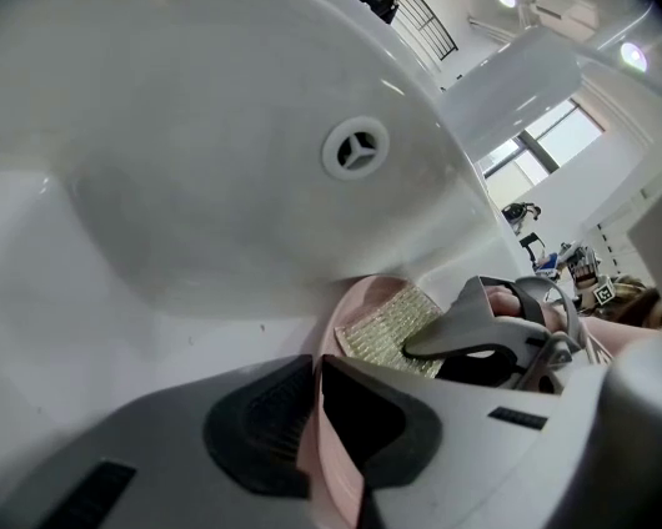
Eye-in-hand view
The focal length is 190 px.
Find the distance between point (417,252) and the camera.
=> 0.179 m
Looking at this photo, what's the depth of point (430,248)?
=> 0.183 m
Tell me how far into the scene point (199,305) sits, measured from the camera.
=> 0.093 m
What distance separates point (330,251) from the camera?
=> 0.121 m
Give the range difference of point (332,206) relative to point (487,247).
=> -0.147 m
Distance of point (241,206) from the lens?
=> 0.070 m
